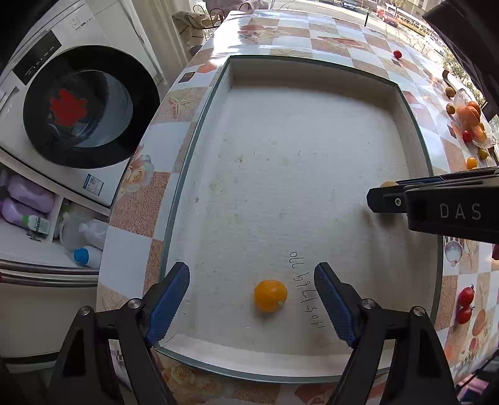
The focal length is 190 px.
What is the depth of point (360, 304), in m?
0.069
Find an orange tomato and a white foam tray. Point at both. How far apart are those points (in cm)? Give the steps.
Orange tomato: pixel (270, 295), depth: about 11.2 cm
White foam tray: pixel (299, 162), depth: about 15.4 cm
Gap across the image: about 9.8 cm
Depth gap = 15.4 - 11.2 = 4.2 cm
Total distance = sqrt(gap across the image^2 + depth gap^2) = sqrt(9.8^2 + 4.2^2) = 10.7 cm
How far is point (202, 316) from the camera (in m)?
0.129
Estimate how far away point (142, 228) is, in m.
0.155
